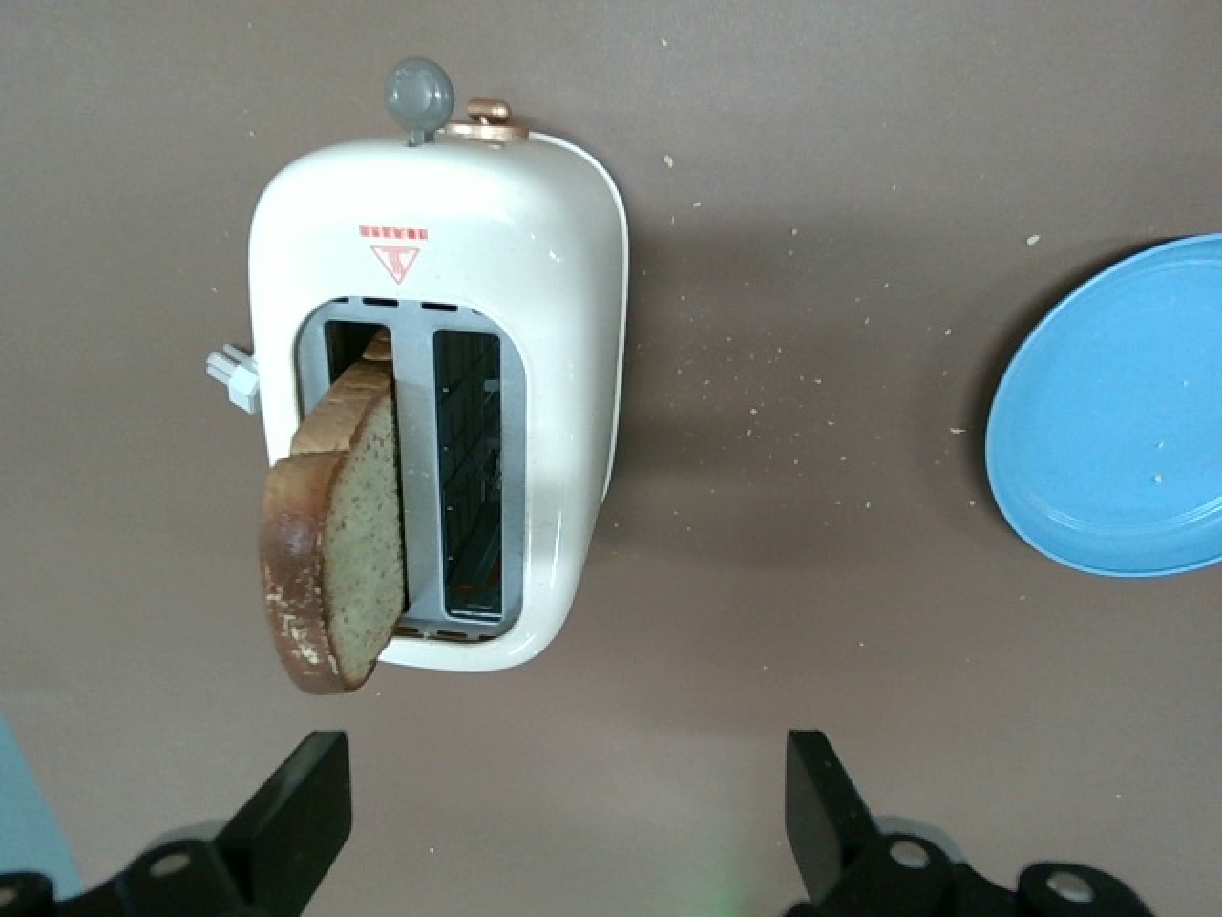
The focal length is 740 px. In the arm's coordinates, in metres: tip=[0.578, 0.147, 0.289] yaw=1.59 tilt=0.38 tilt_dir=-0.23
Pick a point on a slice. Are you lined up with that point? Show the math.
Slice: at (344, 535)
Going straight down, the gripper lands at: (647, 349)
Error right in the image ≈ -0.089 m
Error up in the image ≈ 0.001 m
Image right, in the arm's axes = (cos(yaw), sin(yaw)) = (cos(1.59), sin(1.59)) = (-0.019, 1.000)
Image up, in the arm's axes = (-sin(yaw), cos(yaw)) = (-1.000, -0.019)
Move = error right * image right + error up * image up = -0.089 * (-0.019, 1.000) + 0.001 * (-1.000, -0.019) = (0.001, -0.089) m
New position = tip + move = (0.578, 0.147) + (0.001, -0.089) = (0.579, 0.058) m
Distance to move = sqrt(0.001^2 + (-0.089)^2) = 0.089 m
Lined up (within 0.02 m)? 0.089 >= 0.02, so no
